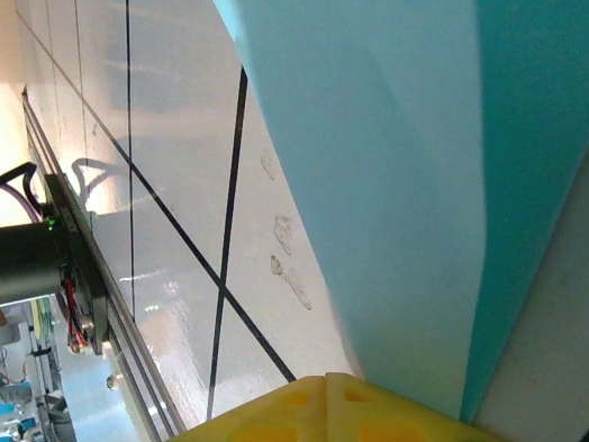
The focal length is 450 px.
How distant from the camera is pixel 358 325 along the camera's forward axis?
0.087 meters

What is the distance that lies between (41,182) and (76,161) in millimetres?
209

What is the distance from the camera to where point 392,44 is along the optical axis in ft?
0.224

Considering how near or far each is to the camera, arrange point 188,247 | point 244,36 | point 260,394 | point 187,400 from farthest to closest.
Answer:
point 187,400, point 188,247, point 260,394, point 244,36

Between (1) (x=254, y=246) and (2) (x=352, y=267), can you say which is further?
(1) (x=254, y=246)

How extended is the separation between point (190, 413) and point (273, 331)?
0.103 metres

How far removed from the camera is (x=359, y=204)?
82 mm

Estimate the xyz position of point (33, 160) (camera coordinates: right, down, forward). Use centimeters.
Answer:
(-35.0, -8.1, 61.0)

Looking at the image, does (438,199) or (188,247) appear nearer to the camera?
(438,199)

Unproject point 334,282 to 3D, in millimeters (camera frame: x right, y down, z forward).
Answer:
(8, 13, 92)

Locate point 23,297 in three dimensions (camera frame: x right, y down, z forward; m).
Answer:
(-0.218, 0.062, 0.363)

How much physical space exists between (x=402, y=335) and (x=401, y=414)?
0.013 m

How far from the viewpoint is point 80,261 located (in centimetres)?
34.0

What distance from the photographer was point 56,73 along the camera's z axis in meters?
0.349

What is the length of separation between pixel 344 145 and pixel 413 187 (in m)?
0.018

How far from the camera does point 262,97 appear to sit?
10.4cm

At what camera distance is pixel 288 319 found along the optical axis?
11.3cm

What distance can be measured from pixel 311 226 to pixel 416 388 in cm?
3.9

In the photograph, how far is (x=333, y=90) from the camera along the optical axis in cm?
8.3

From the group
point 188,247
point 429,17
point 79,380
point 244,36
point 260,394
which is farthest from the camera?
point 79,380

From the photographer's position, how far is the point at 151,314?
228 millimetres

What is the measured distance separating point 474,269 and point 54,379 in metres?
1.456

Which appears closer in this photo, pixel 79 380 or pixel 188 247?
pixel 188 247
